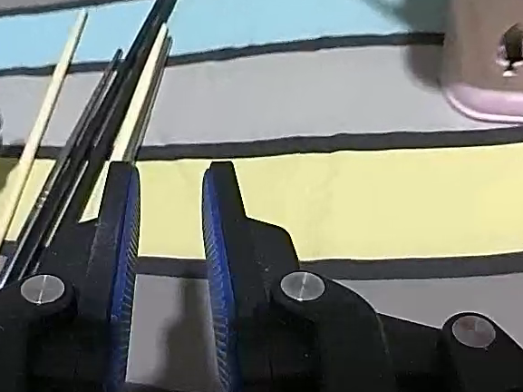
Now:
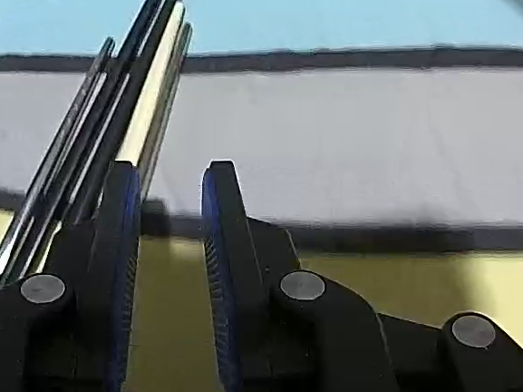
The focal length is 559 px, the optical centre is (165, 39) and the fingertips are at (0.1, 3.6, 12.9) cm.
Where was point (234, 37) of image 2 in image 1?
[200, 44]
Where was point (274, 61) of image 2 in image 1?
[222, 54]
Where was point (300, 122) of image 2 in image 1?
[237, 89]
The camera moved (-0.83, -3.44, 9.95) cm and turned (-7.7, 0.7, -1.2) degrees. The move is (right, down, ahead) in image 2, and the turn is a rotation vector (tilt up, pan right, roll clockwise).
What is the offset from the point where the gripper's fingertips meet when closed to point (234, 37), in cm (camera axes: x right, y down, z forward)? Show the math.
Match in image 1: (200, 44)
Lens distortion: small
Without the rotation = (200, 44) rotated by (7.7, -0.7, 1.2) degrees = (194, -31)
Disparity in y = -31 − 37 = -68 px
Pixels from centre = -31 − 39 = -70 px
Depth = (focal length × move down − pixels from centre × move ahead) / disparity = (559 × (-3.44) − (-70) × 9.95) / (-68) = (-1922.96 − (-696.5)) / (-68) = -1226.46 / (-68) = 18.0 cm
Right of the camera = (x − centre x) × depth / focal length = (234 − 165) × 18.0 / 559 = 2.2 cm
Down from the camera = (y − centre y) × depth / focal length = (37 − 39) × 18.0 / 559 = -0.1 cm
Offset = (right, down, depth) − fingertips = (2.2, -0.1, 18.0) − (0.1, 3.6, 12.9) = (2.1, -3.7, 5.1) cm
Between the fingers? no
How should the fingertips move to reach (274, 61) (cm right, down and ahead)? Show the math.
Match in image 1: (222, 54)
Lens distortion: small
Without the rotation = (222, 54) rotated by (7.7, -0.7, 1.2) degrees = (216, -20)
Disparity in y = -20 − 61 = -81 px
Pixels from centre = -20 − 39 = -59 px
Depth = (focal length × move down − pixels from centre × move ahead) / disparity = (559 × (-3.44) − (-59) × 9.95) / (-81) = (-1922.96 − (-587.05)) / (-81) = -1335.91 / (-81) = 16.5 cm
Right of the camera = (x − centre x) × depth / focal length = (274 − 165) × 16.5 / 559 = 3.2 cm
Down from the camera = (y − centre y) × depth / focal length = (61 − 39) × 16.5 / 559 = 0.6 cm
Offset = (right, down, depth) − fingertips = (3.2, 0.6, 16.5) − (0.1, 3.6, 12.9) = (3.1, -3.0, 3.6) cm
Between the fingers? no
